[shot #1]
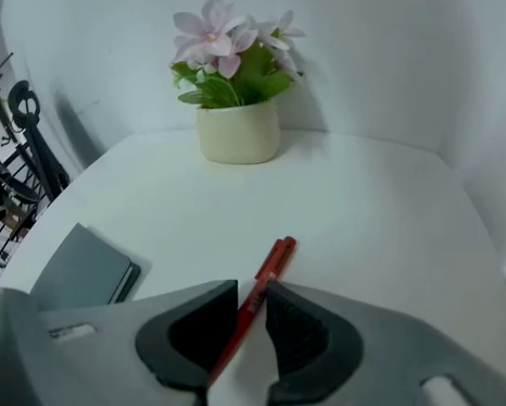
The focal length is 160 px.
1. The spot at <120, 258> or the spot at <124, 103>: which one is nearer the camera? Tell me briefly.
The spot at <120, 258> is closer.
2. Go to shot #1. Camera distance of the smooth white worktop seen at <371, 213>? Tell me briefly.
15.5 cm.
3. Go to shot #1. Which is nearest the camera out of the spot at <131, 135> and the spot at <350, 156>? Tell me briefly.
It looks like the spot at <350, 156> is nearer.
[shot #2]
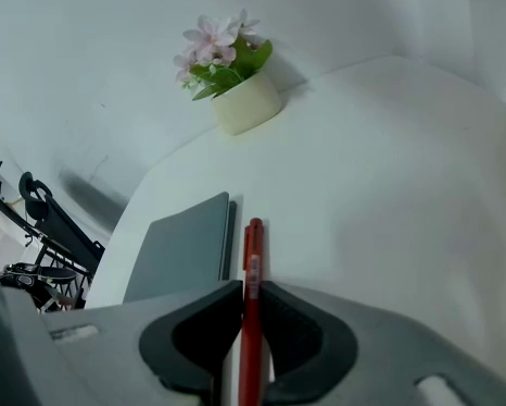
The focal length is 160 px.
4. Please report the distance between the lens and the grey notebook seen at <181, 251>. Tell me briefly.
That's 15.8 cm.
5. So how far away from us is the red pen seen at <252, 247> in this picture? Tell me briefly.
Depth: 13.2 cm.
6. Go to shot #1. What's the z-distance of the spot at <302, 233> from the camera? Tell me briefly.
It's 14.9 cm away.
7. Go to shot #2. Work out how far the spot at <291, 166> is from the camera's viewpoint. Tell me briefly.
17.8 cm, roughly.
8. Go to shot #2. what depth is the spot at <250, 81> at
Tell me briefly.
The camera is 23.8 cm from the spot at <250, 81>.
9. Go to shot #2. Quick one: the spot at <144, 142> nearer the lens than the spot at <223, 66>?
no
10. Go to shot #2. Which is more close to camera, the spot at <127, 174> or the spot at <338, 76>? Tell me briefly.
Closer: the spot at <338, 76>
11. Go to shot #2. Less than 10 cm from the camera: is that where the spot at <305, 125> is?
no
